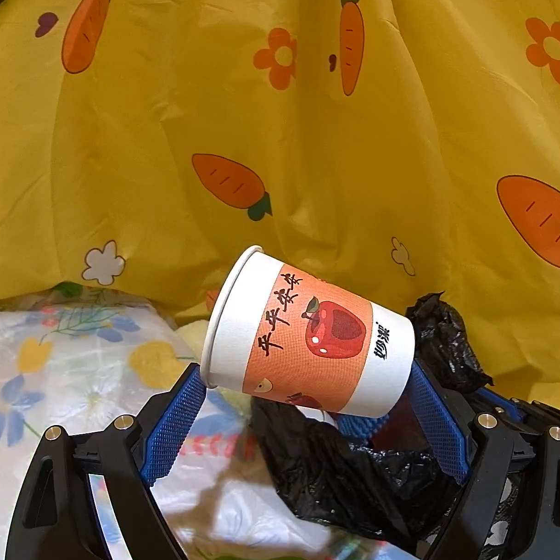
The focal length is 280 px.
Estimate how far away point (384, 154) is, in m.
0.302
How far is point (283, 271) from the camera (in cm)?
11.2
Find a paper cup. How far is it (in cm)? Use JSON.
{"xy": [287, 335], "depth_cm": 9.9}
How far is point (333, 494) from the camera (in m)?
0.173
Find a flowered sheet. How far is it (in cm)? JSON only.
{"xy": [73, 356], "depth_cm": 24.3}
